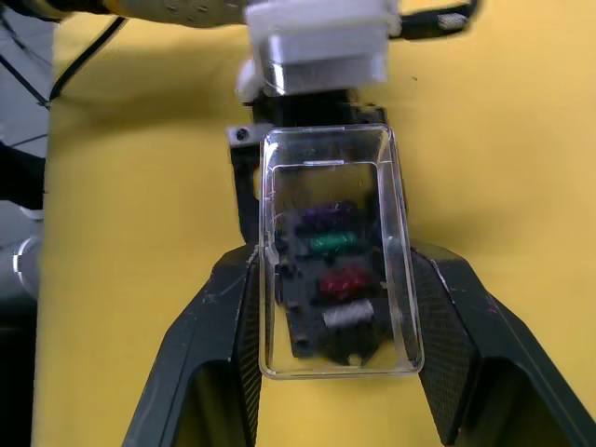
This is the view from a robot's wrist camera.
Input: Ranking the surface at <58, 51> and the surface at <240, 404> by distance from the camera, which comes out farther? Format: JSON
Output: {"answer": "surface at <58, 51>"}
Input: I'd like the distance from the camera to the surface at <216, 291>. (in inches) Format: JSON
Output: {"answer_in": 2.8}
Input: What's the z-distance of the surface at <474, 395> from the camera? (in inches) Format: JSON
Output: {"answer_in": 2.4}
